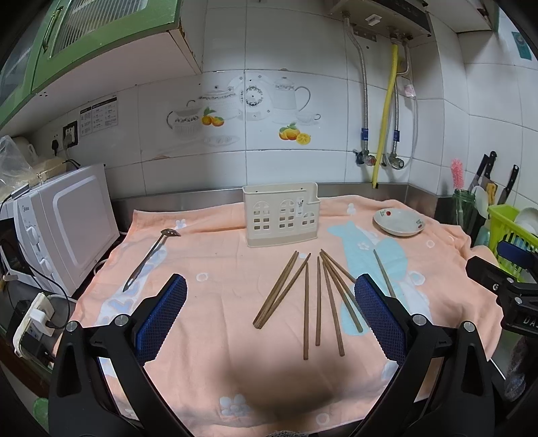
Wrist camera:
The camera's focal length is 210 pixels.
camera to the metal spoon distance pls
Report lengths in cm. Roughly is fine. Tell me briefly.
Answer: 43 cm or so.
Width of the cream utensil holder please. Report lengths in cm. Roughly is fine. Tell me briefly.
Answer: Close to 19 cm.
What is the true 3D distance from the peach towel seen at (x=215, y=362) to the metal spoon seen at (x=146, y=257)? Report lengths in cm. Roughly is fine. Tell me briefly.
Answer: 32 cm
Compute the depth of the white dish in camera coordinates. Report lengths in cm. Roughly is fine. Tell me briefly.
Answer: 61 cm from the camera.
